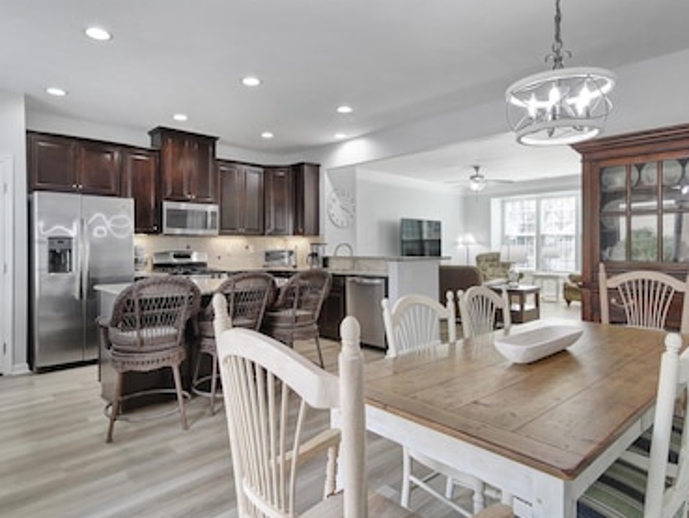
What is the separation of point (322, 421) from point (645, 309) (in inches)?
85.3

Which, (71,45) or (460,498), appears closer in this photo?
(460,498)

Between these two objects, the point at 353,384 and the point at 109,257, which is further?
the point at 109,257

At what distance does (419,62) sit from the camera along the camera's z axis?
3.36m

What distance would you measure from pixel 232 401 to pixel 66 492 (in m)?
1.81

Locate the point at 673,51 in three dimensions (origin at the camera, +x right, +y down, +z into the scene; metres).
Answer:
(2.37, -1.51, 3.19)

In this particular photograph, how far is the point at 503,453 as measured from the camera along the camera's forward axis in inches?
40.8

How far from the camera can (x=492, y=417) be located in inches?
47.6

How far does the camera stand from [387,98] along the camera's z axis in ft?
13.8

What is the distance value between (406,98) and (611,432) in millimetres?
3650

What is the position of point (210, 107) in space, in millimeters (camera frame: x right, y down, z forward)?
(-1366, -1550, 4459)

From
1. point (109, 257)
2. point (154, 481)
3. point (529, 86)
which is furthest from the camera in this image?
point (109, 257)

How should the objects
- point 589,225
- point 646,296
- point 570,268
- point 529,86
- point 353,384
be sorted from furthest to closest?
point 570,268 > point 589,225 > point 646,296 > point 529,86 > point 353,384

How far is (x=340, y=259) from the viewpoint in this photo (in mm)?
5624

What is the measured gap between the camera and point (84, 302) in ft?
14.5

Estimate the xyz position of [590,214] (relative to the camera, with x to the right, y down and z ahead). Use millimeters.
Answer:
(1835, -348, 3352)

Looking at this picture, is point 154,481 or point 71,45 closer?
point 154,481

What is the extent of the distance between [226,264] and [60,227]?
2.32m

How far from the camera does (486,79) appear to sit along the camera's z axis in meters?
3.71

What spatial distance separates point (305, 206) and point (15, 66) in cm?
365

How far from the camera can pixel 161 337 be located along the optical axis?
9.55 ft

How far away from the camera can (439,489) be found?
2266mm

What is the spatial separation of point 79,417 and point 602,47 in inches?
175
